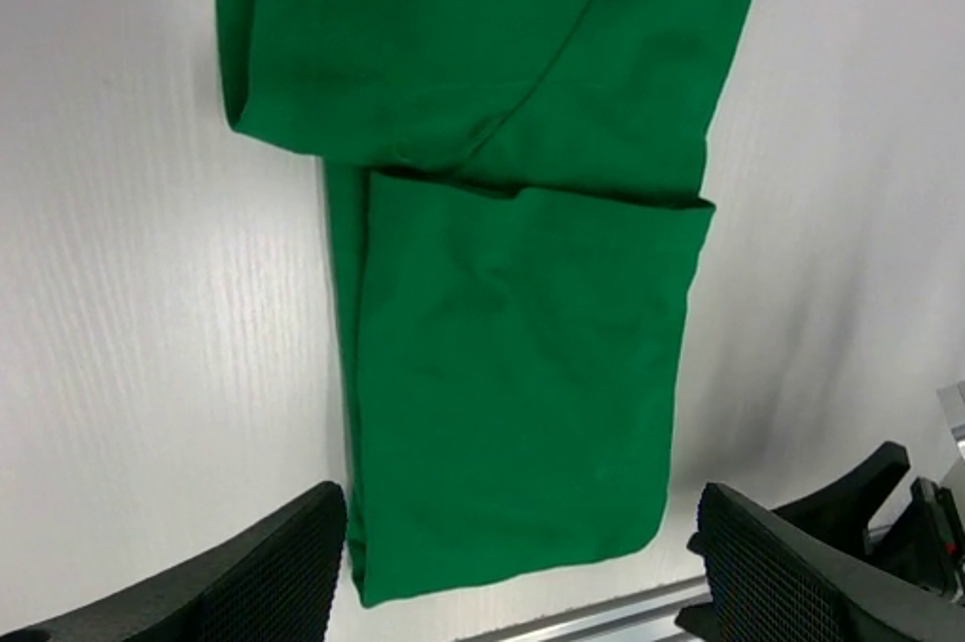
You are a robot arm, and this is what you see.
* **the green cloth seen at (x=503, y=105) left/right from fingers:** Left: 0.7cm.
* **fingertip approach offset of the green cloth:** 17.1cm.
